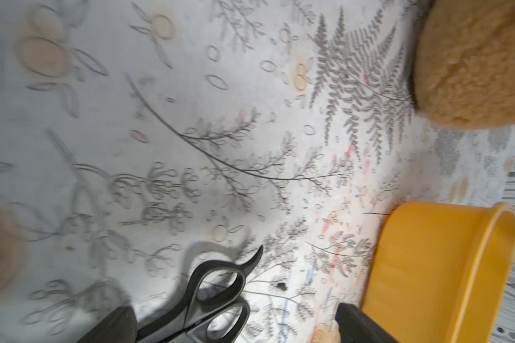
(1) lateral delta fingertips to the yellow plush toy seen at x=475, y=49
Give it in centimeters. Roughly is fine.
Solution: right by 15
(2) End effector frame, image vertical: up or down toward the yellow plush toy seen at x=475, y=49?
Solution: up
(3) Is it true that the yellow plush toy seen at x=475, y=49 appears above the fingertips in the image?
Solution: yes
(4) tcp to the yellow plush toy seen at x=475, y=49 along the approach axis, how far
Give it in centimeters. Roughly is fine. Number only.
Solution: 9
